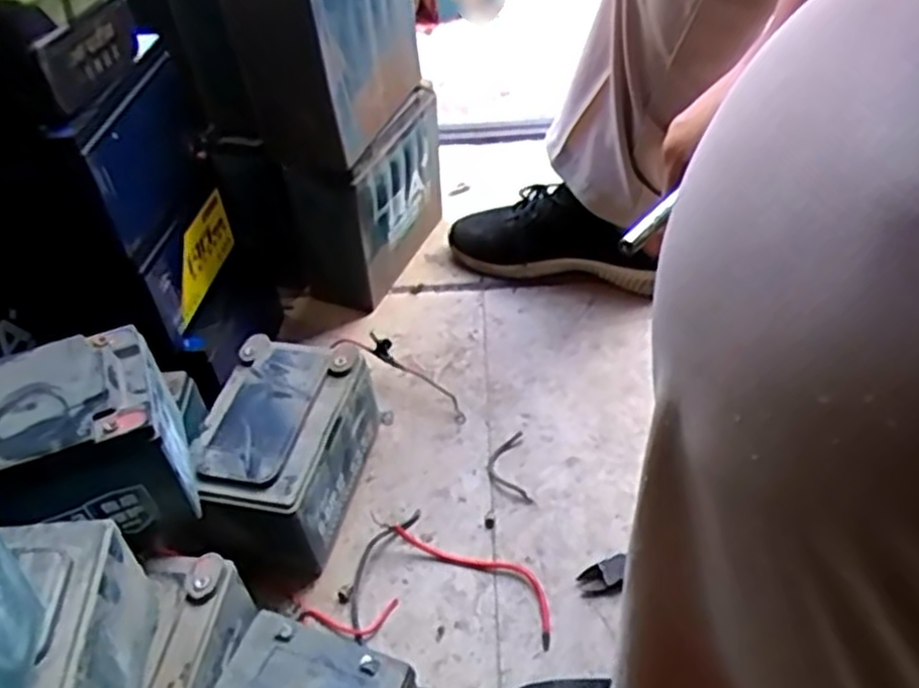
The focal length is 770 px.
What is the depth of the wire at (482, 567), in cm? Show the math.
Opposite edges: (391, 526), (549, 648)
Real size ≈ 14.6 cm
Size in pixels = √((549 - 391)² + (648 - 526)²) = 200 px
Depth = focal length · real size / size in pixels = 770 · 14.6 / 200 = 56.2 cm
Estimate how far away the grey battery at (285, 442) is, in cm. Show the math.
Opposite edges: (326, 347), (242, 564)
Real size ≈ 18.0 cm
Size in pixels = √((326 - 242)² + (564 - 347)²) = 233 px
Depth = focal length · real size / size in pixels = 770 · 18.0 / 233 = 59.5 cm
